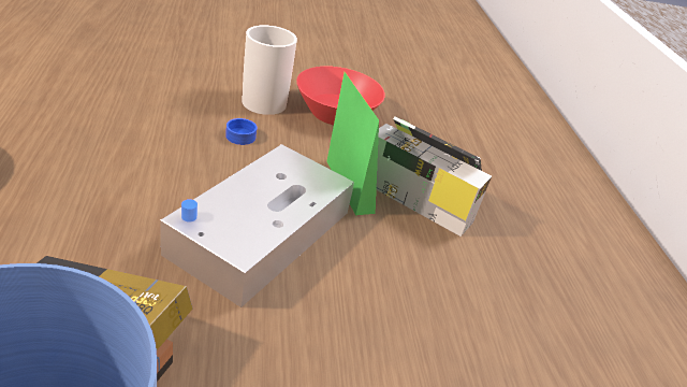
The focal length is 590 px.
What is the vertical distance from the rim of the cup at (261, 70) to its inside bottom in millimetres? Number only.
91

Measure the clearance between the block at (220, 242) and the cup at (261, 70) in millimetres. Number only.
131

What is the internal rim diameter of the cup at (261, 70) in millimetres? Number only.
56

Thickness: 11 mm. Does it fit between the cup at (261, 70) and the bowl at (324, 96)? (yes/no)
No

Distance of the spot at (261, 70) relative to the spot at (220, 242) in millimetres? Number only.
296

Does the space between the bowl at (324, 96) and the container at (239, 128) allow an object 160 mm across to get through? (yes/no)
No

